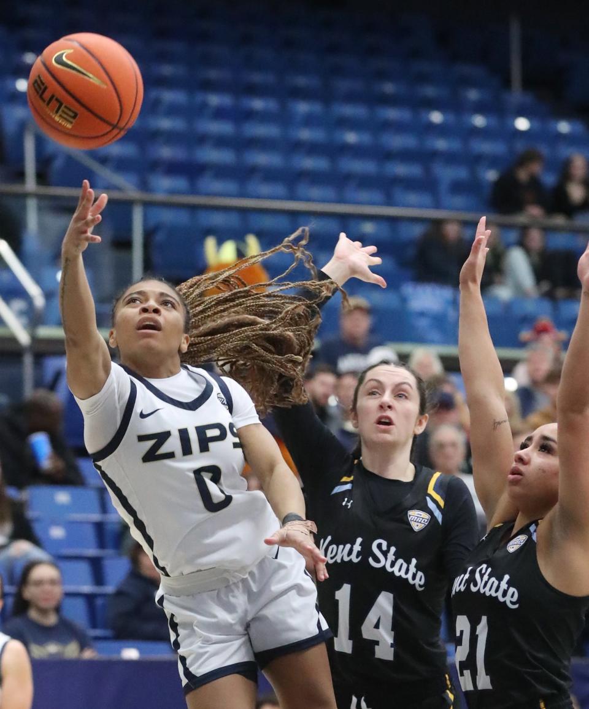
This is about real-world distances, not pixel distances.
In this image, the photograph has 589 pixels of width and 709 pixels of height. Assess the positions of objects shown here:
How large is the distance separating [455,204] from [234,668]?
50.4ft

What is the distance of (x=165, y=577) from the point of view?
607 centimetres

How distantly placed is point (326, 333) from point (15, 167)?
14.6 ft

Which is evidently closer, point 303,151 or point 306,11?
point 303,151

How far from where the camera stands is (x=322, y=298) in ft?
23.4

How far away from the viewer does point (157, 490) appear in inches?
229

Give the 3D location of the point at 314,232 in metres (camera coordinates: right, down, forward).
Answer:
(0.13, -0.80, 13.90)

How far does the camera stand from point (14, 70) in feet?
65.6

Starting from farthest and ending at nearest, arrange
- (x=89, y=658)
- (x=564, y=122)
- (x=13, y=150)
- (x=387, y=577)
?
(x=564, y=122) → (x=13, y=150) → (x=89, y=658) → (x=387, y=577)

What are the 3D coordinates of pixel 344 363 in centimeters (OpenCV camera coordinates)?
(31, 6, 1299)

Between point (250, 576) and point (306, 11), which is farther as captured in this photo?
point (306, 11)

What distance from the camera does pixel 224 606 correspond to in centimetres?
594

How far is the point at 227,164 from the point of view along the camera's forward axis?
19978 millimetres

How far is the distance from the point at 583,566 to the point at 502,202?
14.1 metres

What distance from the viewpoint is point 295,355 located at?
6.83 metres

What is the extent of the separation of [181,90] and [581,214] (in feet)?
14.5

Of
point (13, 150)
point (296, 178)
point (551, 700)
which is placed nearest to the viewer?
point (551, 700)

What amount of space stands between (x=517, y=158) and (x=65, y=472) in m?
9.78

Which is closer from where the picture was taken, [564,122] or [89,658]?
[89,658]

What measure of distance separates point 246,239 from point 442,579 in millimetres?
7335

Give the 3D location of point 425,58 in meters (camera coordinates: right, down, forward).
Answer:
(1.56, -3.53, 25.18)

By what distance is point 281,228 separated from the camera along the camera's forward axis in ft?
45.0

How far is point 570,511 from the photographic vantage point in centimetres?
553
